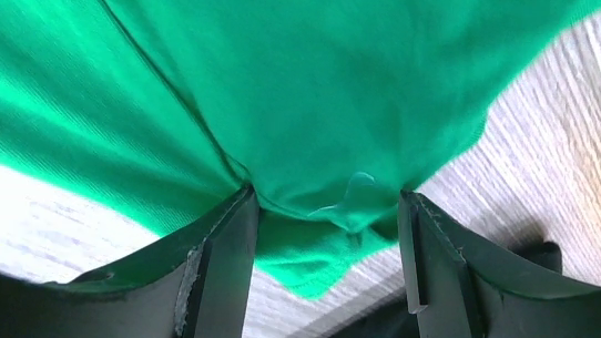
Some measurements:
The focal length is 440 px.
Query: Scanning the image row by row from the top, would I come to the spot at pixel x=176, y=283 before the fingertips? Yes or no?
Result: No
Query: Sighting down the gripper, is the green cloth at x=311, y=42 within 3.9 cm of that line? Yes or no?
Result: No
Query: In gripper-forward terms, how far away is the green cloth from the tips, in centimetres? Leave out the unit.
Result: 2.0
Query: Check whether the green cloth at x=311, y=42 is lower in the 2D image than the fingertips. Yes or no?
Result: No
